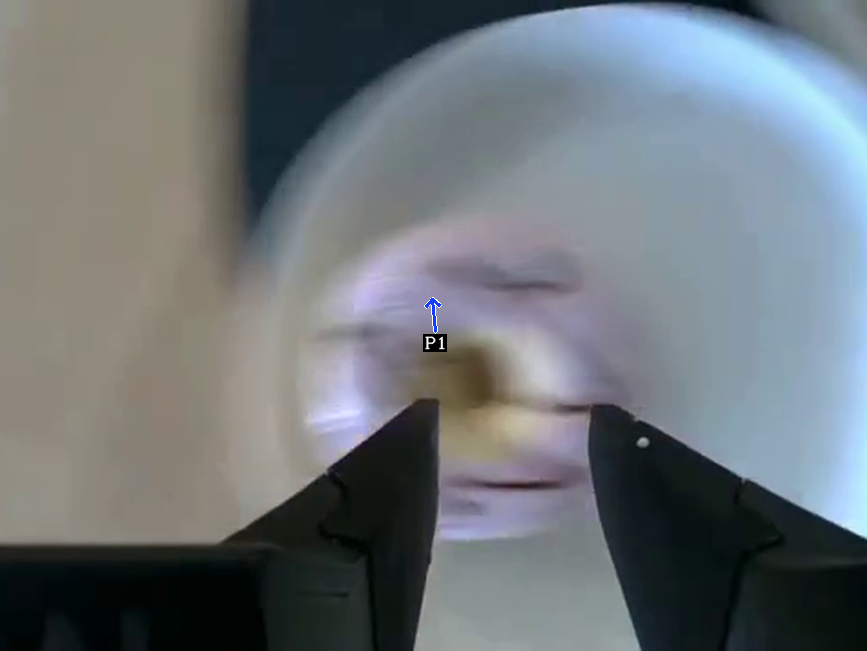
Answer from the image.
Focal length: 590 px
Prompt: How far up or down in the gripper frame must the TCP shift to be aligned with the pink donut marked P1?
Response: Up by 0.008 meters

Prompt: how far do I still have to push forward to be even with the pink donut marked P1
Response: 0.059 meters

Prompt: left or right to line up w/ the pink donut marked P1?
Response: Left

